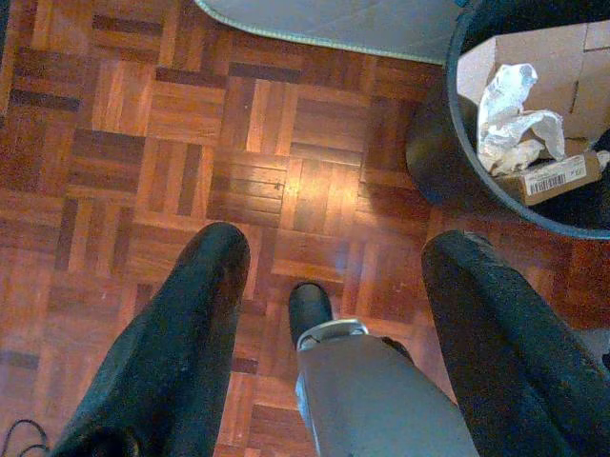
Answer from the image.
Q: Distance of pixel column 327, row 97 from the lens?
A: 64.9 centimeters
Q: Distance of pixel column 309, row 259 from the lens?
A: 64.4 centimeters
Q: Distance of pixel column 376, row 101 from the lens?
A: 64.8 centimeters
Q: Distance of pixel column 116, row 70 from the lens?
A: 65.5 centimeters
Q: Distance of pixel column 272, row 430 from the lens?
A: 63.5 centimeters
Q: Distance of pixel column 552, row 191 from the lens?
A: 47.3 centimeters
